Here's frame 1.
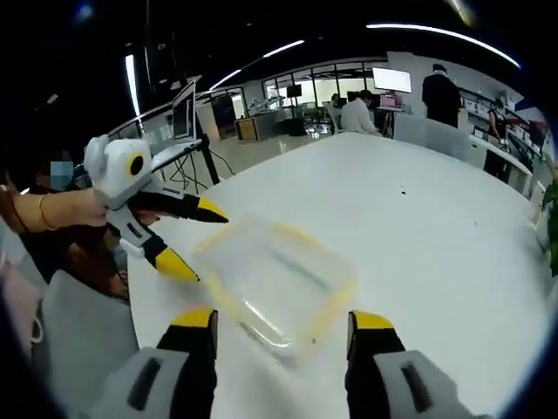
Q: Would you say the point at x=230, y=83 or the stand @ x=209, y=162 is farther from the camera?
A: The point at x=230, y=83 is deeper.
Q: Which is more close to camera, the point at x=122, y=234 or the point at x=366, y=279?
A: The point at x=122, y=234, it seems.
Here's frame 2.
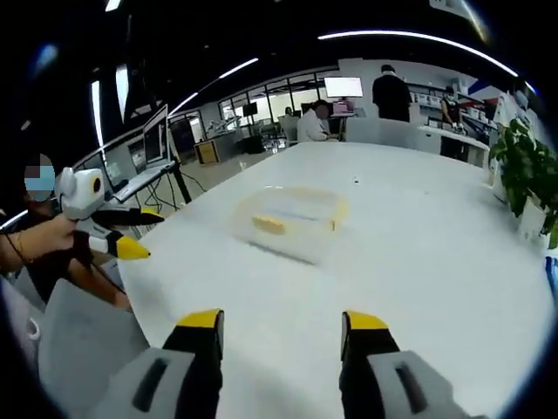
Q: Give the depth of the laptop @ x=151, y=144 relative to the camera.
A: Roughly 64.1 cm from the viewpoint.
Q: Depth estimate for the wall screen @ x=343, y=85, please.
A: Estimated at 200.5 cm.
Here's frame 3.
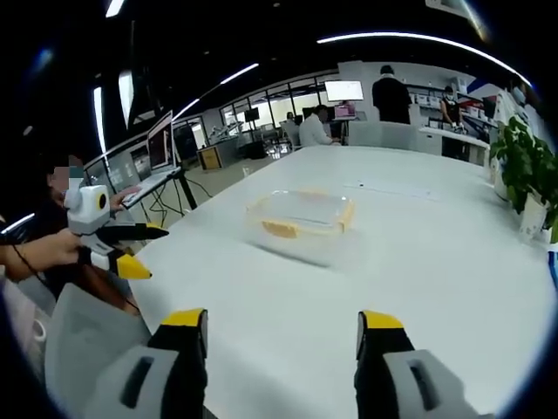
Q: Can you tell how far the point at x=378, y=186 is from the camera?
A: It's about 45.9 cm away.
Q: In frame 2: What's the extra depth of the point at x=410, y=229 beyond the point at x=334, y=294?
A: The point at x=410, y=229 sits 6.5 cm further back.
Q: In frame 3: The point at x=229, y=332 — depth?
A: About 20.0 cm.
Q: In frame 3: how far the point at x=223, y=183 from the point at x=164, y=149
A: Roughly 249.3 cm in a straight line.
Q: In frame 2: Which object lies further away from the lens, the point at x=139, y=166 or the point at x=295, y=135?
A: My answer is the point at x=139, y=166.
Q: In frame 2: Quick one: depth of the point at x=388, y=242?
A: Depth: 26.8 cm.
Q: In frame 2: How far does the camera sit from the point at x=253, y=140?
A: 415.9 cm from the camera.
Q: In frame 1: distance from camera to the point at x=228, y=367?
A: Roughly 14.6 cm from the viewpoint.
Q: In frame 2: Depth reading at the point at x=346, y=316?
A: It's roughly 9.5 cm from the lens.
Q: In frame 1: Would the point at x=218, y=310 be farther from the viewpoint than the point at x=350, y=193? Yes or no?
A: No.
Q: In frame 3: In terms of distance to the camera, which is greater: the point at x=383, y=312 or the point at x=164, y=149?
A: The point at x=164, y=149 sits farther back.
